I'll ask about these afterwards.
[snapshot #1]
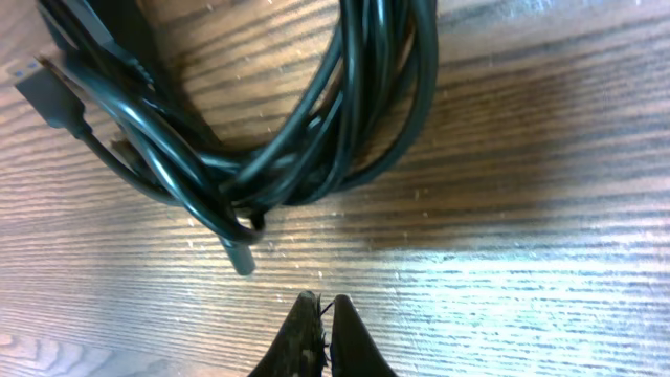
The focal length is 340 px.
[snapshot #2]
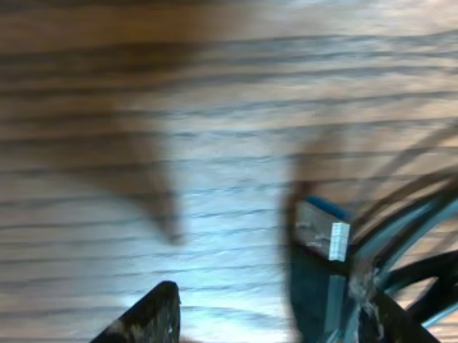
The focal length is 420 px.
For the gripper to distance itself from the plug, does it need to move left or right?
Left.
